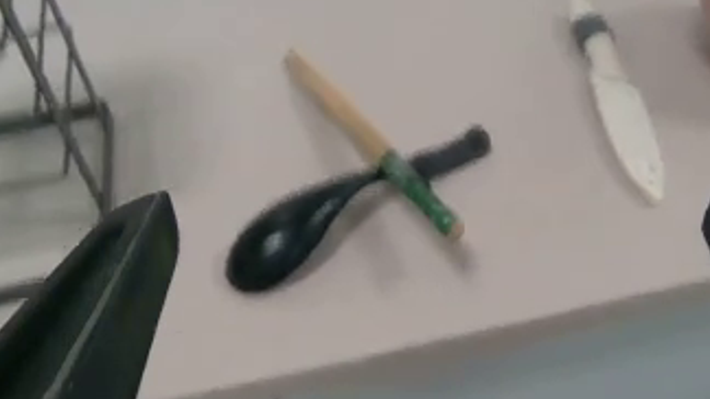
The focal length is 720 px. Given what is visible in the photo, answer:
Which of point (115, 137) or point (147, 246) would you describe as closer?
point (147, 246)

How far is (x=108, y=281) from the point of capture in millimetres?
100

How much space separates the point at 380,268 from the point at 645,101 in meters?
0.217

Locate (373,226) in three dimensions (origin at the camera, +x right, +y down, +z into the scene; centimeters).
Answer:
(1.0, 1.4, 37.5)

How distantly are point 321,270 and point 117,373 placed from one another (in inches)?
10.16

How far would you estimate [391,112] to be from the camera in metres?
0.454

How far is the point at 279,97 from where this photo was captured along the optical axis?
0.477 metres

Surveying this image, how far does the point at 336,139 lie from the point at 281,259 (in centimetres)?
11.8

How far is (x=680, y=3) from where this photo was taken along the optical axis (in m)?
0.543

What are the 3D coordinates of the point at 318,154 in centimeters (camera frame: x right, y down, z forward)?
(-2.1, -2.6, 42.7)

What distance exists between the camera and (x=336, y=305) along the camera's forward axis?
33.7 centimetres

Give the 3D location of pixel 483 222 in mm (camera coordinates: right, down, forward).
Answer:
(67, 12, 372)

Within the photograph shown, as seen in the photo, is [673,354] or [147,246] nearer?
[147,246]

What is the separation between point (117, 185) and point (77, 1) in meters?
0.268

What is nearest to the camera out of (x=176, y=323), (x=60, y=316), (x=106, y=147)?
(x=60, y=316)

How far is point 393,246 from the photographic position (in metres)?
0.364

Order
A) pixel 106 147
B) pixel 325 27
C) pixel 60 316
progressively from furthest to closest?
pixel 325 27
pixel 106 147
pixel 60 316

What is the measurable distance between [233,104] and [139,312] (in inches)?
14.94

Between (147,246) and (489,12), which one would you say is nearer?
(147,246)

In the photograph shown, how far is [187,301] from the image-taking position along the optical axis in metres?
0.348

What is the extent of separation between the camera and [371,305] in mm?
335

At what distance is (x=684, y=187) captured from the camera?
15.05 inches

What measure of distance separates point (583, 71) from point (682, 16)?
0.114 meters
